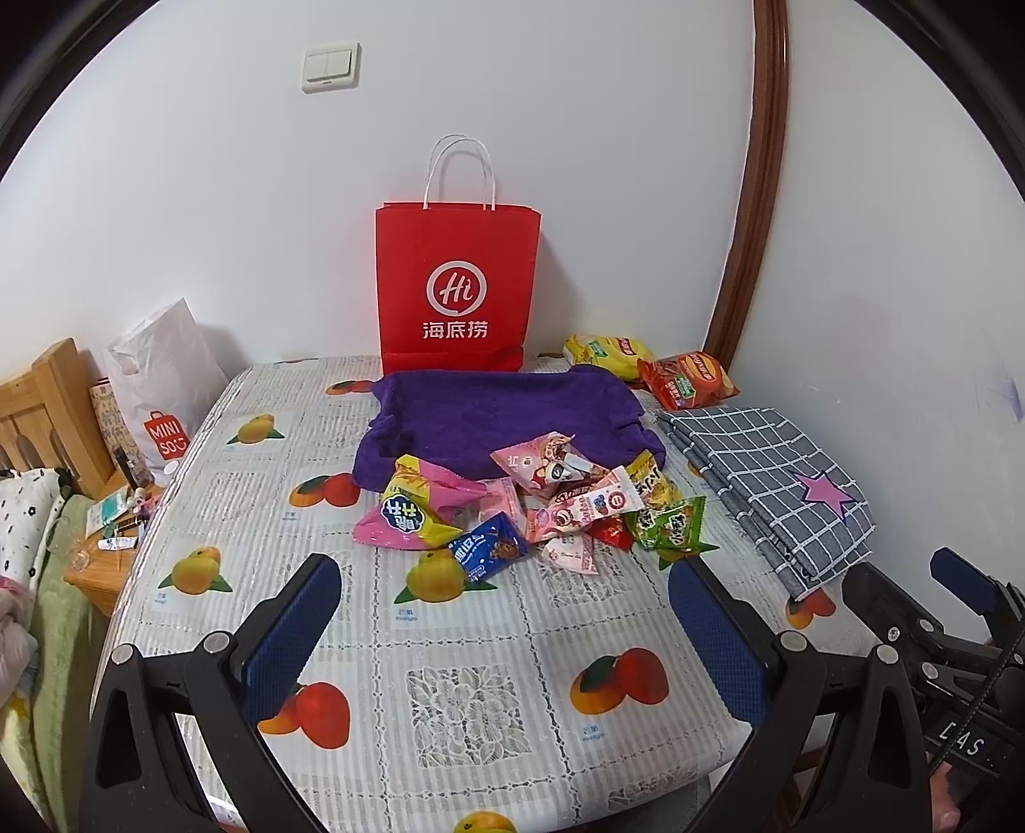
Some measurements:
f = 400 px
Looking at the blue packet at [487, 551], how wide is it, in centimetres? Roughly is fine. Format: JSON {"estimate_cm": 6}
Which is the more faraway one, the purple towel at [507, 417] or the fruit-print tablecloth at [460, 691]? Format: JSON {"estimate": "purple towel"}
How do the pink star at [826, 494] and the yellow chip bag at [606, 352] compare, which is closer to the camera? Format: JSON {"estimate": "pink star"}
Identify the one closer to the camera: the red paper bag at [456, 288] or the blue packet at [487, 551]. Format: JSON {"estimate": "blue packet"}
